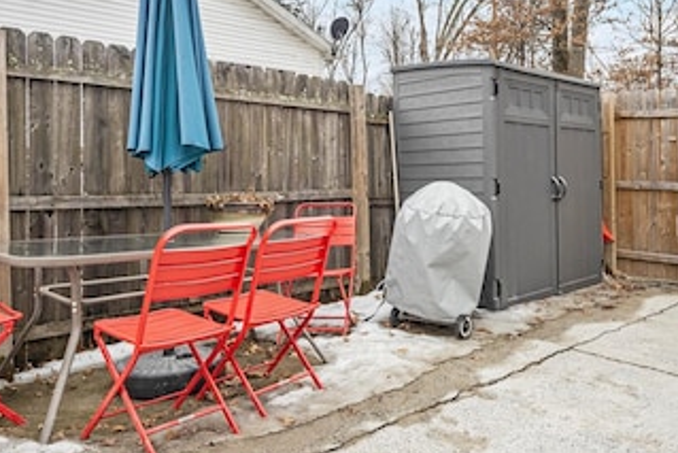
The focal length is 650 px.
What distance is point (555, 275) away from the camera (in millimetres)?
5913

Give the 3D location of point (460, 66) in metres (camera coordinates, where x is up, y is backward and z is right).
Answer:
(1.33, -5.22, 1.02)

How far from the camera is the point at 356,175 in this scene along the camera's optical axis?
584 cm

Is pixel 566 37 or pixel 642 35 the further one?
pixel 642 35

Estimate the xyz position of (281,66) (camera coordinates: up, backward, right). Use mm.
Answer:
(2959, -11910, -1020)

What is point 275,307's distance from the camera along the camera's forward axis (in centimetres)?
353

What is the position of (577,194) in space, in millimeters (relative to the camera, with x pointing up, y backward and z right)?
(312, -6061, 2315)

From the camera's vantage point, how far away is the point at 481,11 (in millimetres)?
15710

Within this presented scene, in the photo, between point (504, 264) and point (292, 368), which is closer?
point (292, 368)

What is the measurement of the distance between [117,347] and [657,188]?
5323 millimetres

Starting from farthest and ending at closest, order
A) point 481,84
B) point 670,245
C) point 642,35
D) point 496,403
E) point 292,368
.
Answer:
point 642,35
point 670,245
point 481,84
point 292,368
point 496,403

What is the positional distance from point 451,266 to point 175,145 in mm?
2092

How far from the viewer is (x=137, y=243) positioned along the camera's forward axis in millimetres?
3736

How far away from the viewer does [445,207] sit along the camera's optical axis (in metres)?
4.63

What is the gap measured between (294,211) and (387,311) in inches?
44.6

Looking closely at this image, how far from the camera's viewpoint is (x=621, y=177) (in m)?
6.82

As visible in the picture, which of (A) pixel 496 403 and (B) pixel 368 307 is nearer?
(A) pixel 496 403

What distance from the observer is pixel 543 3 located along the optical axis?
468 inches

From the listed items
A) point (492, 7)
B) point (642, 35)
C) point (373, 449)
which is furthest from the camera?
point (642, 35)

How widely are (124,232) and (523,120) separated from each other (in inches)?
128

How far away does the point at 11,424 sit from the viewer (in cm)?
333

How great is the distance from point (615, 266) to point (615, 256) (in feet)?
0.38

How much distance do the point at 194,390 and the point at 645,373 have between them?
104 inches
